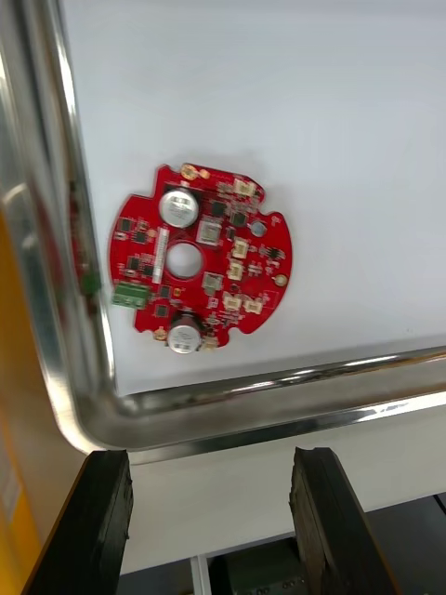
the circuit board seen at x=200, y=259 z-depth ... 18.4 cm
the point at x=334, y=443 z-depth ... 26.6 cm
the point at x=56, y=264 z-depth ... 15.3 cm
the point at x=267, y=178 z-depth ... 18.1 cm
